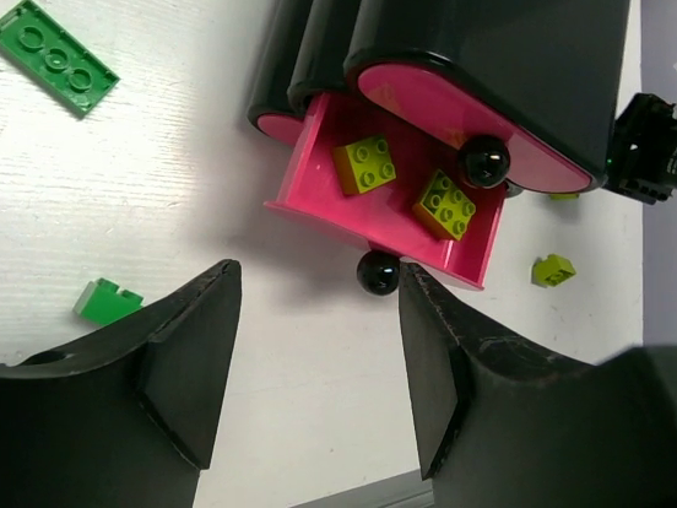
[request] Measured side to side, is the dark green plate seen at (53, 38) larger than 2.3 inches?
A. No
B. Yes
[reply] A.
